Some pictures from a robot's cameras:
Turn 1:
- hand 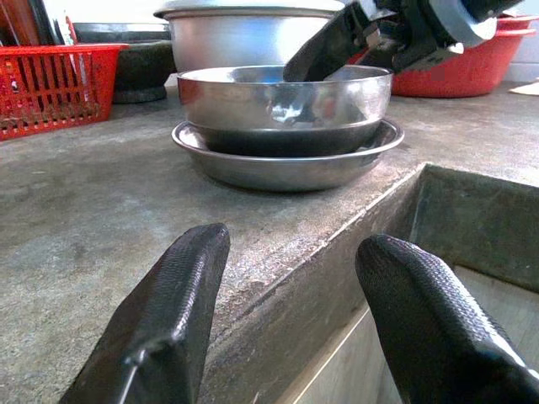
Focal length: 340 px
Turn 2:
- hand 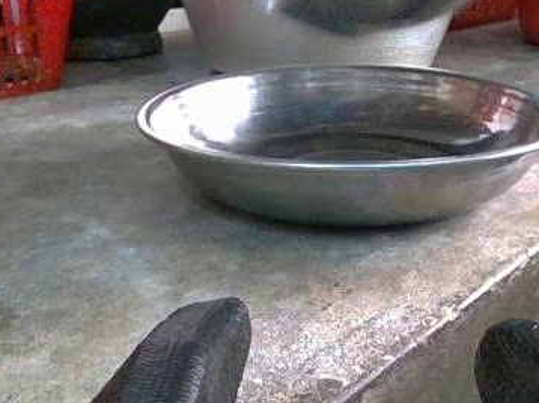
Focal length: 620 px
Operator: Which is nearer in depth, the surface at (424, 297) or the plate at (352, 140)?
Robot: The surface at (424, 297)
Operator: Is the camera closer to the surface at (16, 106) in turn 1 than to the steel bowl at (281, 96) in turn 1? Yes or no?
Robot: No
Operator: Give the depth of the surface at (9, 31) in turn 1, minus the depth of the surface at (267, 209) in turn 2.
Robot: 13.1 centimetres
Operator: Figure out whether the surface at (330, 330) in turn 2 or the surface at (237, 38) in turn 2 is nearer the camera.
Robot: The surface at (330, 330) in turn 2
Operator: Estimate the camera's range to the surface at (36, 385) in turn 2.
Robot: ~13.8 centimetres
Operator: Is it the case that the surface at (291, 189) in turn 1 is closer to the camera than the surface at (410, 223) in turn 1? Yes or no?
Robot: Yes
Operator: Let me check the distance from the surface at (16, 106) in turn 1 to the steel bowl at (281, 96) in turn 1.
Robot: ~31.1 centimetres
